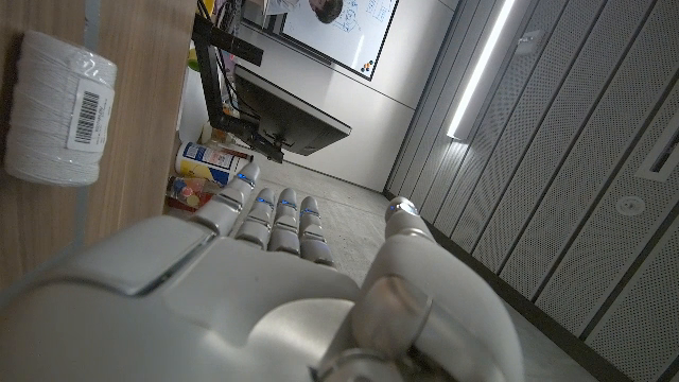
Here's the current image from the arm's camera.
i need the depth for the point at (174, 44)
[inches]
Depth: 15.4 inches.
How far does the point at (194, 118) lie from the point of view of this shot (inches)?
I'd say 32.0 inches.
Find the distance between the point at (174, 44) and the point at (523, 186). [inches]
That's roughly 63.5 inches.
How far does the camera sit from the point at (523, 186) (inches)?
Depth: 51.4 inches.
What's the z-distance of the point at (418, 151) from the camera (inches)?
About 86.8 inches from the camera.
The point at (588, 298) is how far from the camera (inches)?
38.3 inches from the camera.
The point at (100, 180) nearer to the lens than the point at (524, 73)?
Yes
